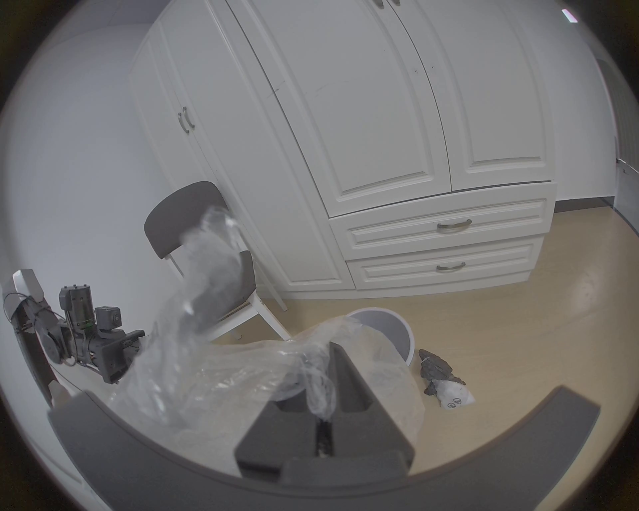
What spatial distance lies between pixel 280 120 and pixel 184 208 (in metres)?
0.50

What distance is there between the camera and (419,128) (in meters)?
0.34

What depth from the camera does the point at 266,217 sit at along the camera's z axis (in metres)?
0.67

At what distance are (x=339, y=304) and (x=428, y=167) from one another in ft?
2.27

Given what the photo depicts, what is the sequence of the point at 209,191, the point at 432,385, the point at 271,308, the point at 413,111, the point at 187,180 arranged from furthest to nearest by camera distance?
1. the point at 271,308
2. the point at 187,180
3. the point at 209,191
4. the point at 432,385
5. the point at 413,111

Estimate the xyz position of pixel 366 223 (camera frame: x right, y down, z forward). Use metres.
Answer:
(0.154, -0.104, 0.546)

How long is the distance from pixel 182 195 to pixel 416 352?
1.07 m

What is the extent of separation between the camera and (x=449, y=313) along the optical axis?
560 millimetres

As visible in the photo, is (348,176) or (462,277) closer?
(348,176)

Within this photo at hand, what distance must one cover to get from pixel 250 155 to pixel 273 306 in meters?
0.83

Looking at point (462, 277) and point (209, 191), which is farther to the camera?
point (209, 191)

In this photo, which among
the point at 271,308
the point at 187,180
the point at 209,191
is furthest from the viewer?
the point at 271,308

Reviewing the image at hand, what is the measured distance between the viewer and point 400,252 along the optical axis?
568 millimetres

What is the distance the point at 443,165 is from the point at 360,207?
27.3cm

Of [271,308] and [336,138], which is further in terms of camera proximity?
[271,308]

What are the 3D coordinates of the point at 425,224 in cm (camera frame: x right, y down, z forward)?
(32.5, -9.6, 47.4)

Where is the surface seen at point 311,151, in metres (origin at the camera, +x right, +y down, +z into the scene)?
(-0.024, -0.310, 0.466)

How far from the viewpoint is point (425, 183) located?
41.9 centimetres

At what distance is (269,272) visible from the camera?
0.90m

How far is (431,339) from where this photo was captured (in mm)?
521

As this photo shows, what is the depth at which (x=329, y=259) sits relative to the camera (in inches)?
28.00

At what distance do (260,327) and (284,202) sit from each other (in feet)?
2.31

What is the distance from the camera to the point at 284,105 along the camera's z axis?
1.296 ft
